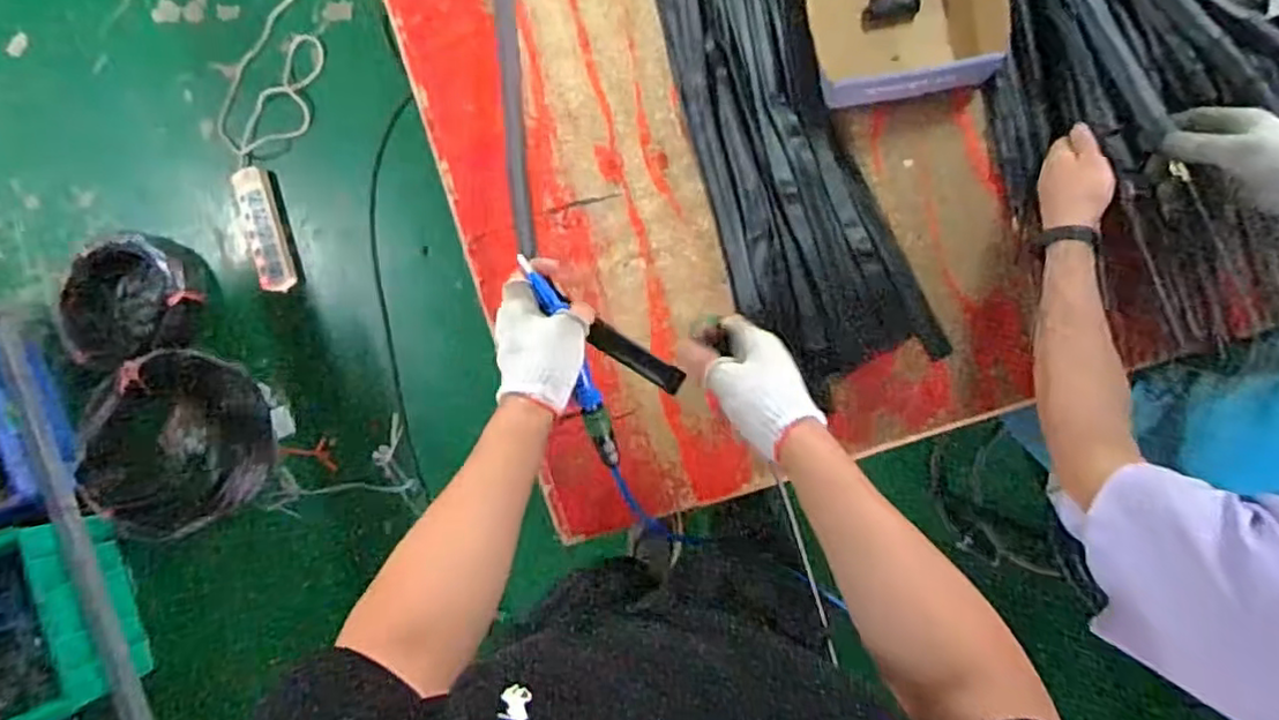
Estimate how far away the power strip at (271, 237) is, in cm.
171.5
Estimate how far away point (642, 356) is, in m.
0.68
